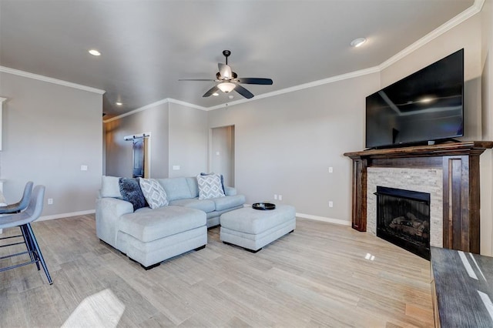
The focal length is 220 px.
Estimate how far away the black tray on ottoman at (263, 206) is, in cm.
335.4
